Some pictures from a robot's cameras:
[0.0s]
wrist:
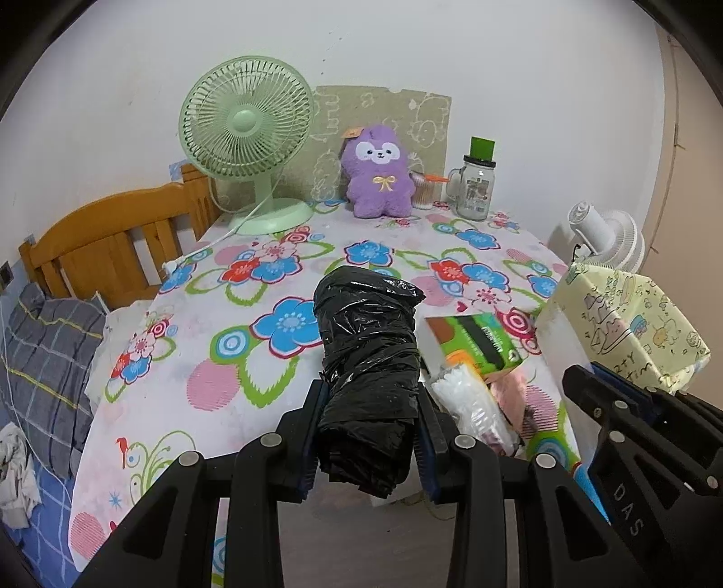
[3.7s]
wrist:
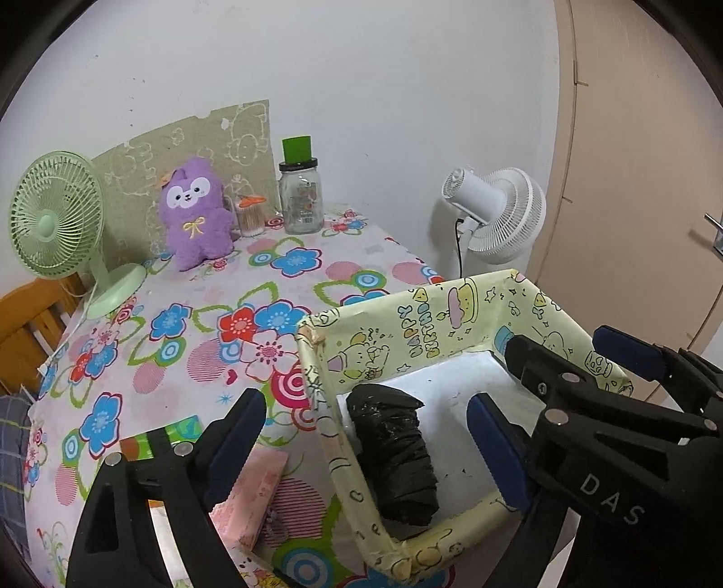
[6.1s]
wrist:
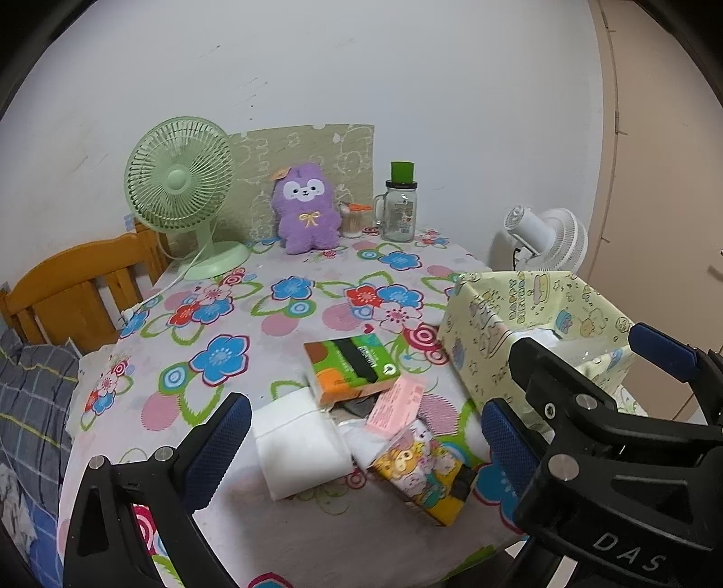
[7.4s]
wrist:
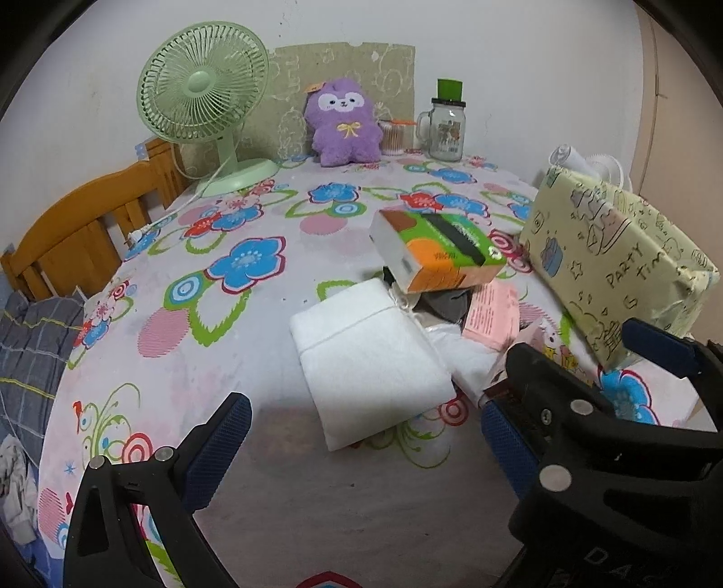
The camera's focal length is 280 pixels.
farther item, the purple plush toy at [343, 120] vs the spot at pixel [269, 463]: The purple plush toy at [343, 120]
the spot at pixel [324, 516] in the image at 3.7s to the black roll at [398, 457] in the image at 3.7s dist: 7.4 centimetres
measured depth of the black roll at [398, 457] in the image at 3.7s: 16.3 centimetres
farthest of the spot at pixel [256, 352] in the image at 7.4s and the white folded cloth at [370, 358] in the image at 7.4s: The spot at pixel [256, 352] in the image at 7.4s
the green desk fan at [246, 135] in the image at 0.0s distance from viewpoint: 31.7 centimetres
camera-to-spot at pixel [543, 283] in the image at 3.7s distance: 107.7 centimetres
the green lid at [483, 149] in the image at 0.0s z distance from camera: 45.8 centimetres
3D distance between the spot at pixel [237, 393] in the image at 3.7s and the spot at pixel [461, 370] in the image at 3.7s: 21.7 centimetres
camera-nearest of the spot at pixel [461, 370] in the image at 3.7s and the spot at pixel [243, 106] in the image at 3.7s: The spot at pixel [461, 370] in the image at 3.7s
